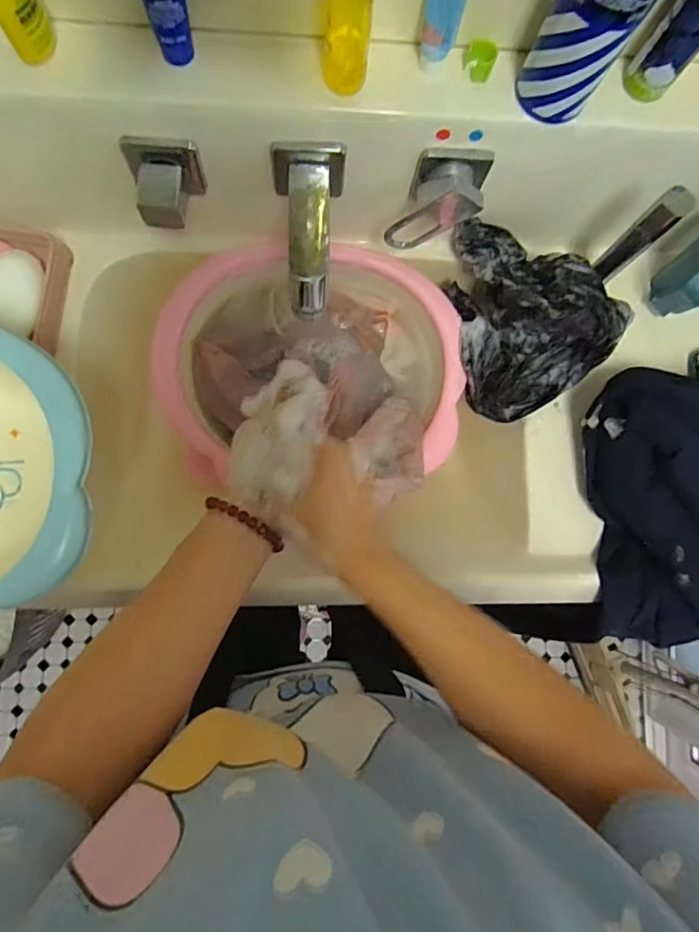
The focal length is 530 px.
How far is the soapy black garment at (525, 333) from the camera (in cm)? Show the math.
Opposite edges: (504, 228), (504, 424)
Real size ~ 19.3 cm
Size in pixels = 424 - 228 = 196 px
Distance = focal length * real size / size in pixels = 530 * 19.3 / 196 = 52.2 cm
